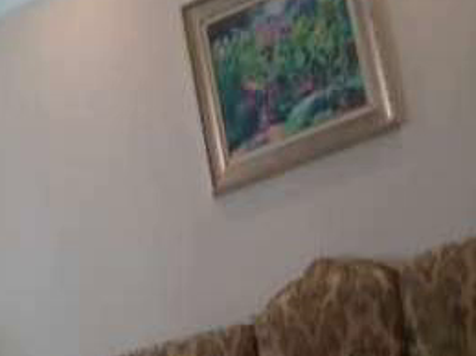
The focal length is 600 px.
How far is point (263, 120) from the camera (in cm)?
250.6
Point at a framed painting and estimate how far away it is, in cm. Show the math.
Pixel: (293, 63)
Opposite edges: (197, 96), (383, 27)
Size in the image = sqrt((383 - 197)**2 + (96 - 27)**2) = 198 px
Real size ~ 80.5 cm
Distance from the camera = focal length * real size / size in the image = 600 * 80.5 / 198 = 243.9 cm
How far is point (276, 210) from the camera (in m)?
2.455
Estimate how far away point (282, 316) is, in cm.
214.4
